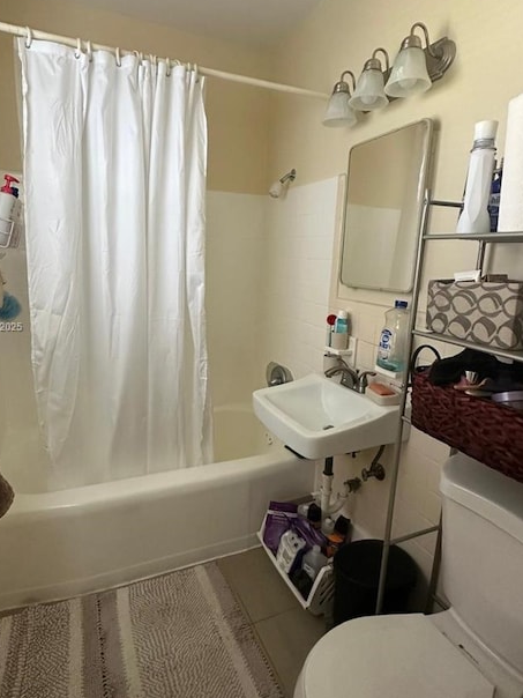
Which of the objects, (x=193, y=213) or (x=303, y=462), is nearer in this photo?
(x=193, y=213)

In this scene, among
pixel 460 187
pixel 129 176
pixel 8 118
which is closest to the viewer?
pixel 460 187

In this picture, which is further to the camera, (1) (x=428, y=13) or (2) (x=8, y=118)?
(2) (x=8, y=118)

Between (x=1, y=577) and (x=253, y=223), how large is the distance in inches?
81.7

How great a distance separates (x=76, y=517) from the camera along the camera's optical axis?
58.1 inches

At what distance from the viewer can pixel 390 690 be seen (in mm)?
928

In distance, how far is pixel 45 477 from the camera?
1.80 meters

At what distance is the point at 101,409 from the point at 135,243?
71cm

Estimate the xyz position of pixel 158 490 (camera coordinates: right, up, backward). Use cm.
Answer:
(-42, -56, -160)

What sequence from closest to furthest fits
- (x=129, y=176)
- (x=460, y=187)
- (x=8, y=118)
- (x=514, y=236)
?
(x=514, y=236), (x=460, y=187), (x=129, y=176), (x=8, y=118)

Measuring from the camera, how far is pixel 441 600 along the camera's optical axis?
1384 millimetres

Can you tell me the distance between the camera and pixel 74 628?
1425mm

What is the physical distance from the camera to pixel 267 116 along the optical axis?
90.5 inches

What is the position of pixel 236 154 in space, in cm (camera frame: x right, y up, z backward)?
(-16, 116, -228)

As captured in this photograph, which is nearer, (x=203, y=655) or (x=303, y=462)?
(x=203, y=655)

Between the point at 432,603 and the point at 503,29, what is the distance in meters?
1.77

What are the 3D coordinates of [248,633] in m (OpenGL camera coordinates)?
(-0.05, -1.00, -1.47)

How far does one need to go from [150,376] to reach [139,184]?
0.78 m

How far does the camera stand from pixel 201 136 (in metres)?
1.57

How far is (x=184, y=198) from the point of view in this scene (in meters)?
1.57

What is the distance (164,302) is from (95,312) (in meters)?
0.28

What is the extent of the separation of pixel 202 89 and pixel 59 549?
6.15 feet

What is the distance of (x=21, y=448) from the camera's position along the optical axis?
1.97 meters
